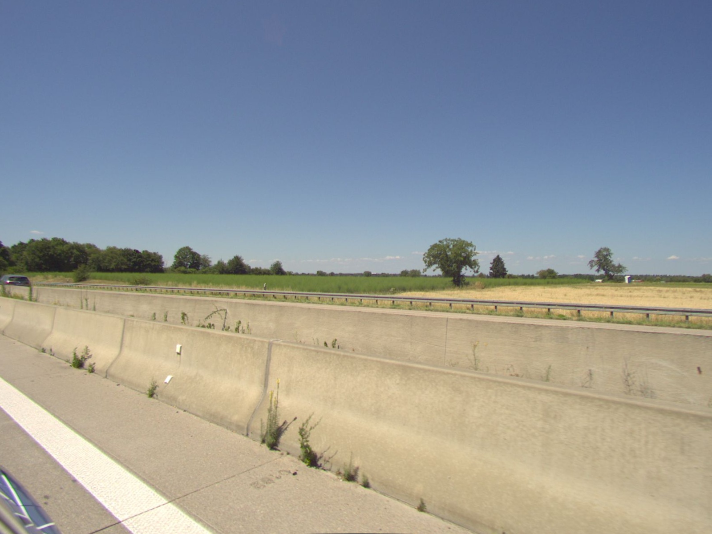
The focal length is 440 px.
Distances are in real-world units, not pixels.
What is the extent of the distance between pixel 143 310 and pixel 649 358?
10.9 m

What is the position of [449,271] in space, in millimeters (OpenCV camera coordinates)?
(14855, 685, 70224)

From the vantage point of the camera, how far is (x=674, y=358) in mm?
3873

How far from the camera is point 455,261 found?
2722 inches

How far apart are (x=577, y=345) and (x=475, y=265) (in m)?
69.7

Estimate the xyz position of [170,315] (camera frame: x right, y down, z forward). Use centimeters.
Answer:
(-426, 109, 1027)

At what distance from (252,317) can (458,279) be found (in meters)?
65.1

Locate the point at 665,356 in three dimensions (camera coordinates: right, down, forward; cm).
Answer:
(277, 78, 394)

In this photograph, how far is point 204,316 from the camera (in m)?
9.29

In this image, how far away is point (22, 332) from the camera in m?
9.95

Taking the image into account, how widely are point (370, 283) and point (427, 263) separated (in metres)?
14.2

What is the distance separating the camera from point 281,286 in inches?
2192

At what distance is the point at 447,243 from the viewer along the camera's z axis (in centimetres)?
7136

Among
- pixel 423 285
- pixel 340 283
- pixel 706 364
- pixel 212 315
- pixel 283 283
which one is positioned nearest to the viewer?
pixel 706 364

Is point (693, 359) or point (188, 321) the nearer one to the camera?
point (693, 359)

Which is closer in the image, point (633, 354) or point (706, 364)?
point (706, 364)

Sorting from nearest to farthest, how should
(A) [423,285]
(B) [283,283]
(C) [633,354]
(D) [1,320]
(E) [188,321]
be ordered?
(C) [633,354]
(E) [188,321]
(D) [1,320]
(B) [283,283]
(A) [423,285]

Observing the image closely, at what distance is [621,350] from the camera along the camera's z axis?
419 centimetres

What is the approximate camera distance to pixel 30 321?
32.7ft

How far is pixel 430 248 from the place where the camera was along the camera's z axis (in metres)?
70.2

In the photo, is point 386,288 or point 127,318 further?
point 386,288

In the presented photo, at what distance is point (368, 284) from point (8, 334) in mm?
46414

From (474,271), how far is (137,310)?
61.6 meters
